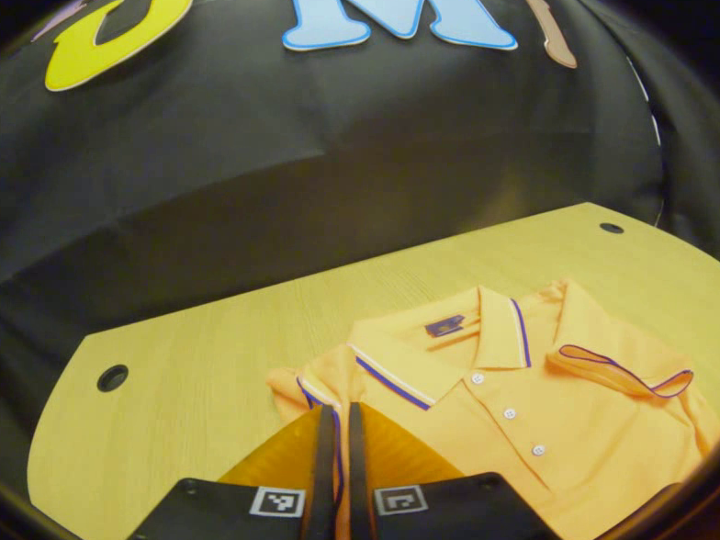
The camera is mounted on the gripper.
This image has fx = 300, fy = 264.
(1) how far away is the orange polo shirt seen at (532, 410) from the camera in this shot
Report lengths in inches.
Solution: approximately 6.6 in
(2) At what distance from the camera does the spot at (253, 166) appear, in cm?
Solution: approximately 35.0 cm
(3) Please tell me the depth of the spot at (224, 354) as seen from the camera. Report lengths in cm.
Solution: approximately 28.4 cm
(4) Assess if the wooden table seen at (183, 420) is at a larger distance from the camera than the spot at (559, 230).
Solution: no
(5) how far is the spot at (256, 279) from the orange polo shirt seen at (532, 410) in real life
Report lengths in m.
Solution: approximately 0.394 m
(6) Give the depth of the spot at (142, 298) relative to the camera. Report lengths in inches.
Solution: approximately 14.8 in
